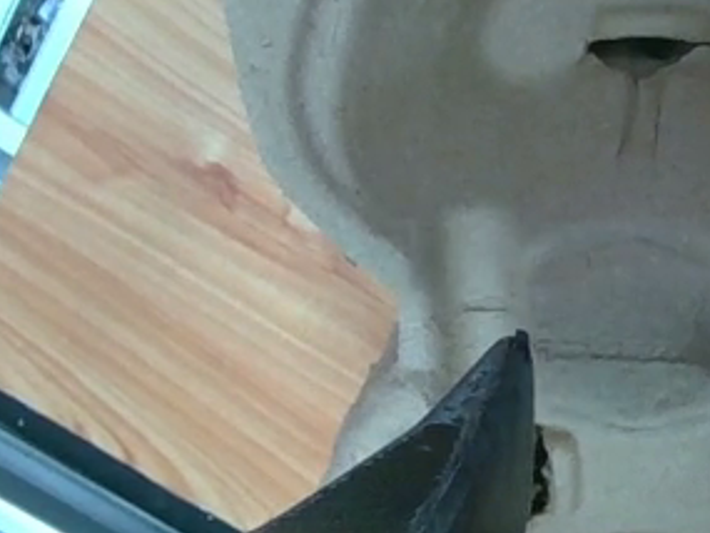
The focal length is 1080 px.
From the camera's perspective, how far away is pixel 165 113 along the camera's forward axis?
0.251 metres

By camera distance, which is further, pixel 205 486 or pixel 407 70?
pixel 205 486

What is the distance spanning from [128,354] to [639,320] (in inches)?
6.62

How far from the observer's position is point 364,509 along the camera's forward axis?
91 millimetres

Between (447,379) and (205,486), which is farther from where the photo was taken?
(205,486)

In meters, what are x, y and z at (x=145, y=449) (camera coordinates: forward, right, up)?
(0.297, -0.050, -0.046)

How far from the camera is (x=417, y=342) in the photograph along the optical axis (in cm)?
15.4

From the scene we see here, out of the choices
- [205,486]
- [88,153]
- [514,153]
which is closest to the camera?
[514,153]

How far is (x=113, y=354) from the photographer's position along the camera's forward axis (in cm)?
28.6

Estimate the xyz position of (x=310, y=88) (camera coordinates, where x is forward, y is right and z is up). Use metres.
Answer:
(0.139, -0.005, 0.022)

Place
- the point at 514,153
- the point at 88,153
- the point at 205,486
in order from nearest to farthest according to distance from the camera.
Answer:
the point at 514,153, the point at 88,153, the point at 205,486

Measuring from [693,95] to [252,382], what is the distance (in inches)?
6.29

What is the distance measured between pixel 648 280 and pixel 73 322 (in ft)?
0.583

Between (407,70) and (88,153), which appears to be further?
(88,153)

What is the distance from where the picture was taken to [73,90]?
25.5cm

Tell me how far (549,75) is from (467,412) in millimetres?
58

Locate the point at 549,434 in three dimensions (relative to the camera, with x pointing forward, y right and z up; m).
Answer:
(0.166, 0.030, -0.026)

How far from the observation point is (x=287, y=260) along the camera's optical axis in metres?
0.258

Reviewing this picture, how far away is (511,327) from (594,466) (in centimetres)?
3.6

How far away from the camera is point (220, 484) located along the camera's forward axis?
0.296 m

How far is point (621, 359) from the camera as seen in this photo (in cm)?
14.8

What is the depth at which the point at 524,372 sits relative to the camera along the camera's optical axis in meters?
0.141
